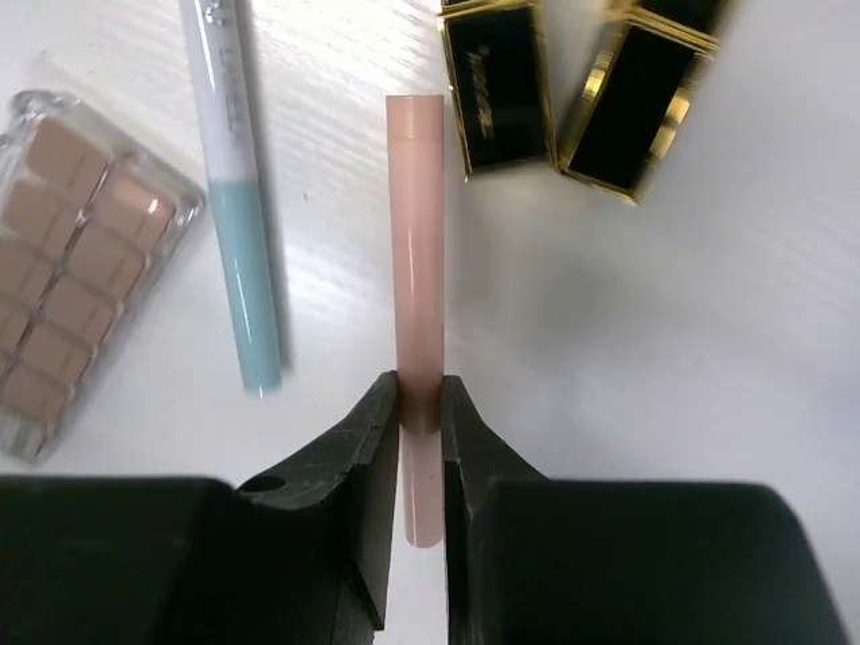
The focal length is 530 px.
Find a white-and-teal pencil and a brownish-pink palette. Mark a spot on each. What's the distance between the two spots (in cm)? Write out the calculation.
White-and-teal pencil: at (235, 202), depth ≈ 15.4 cm
Brownish-pink palette: at (67, 242), depth ≈ 15.6 cm
Offset in the image plane ≈ 5.3 cm
Depth offset = 15.6 - 15.4 = 0.2 cm
Distance = √(offset in the image plane² + depth offset²) = √(5.3² + 0.2²) = 5.3 cm
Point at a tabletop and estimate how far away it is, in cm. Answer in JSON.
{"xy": [672, 337], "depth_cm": 17.4}
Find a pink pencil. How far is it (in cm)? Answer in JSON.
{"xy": [414, 229], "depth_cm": 11.9}
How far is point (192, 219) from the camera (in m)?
0.162
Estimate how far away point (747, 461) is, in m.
0.194
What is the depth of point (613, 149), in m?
0.130
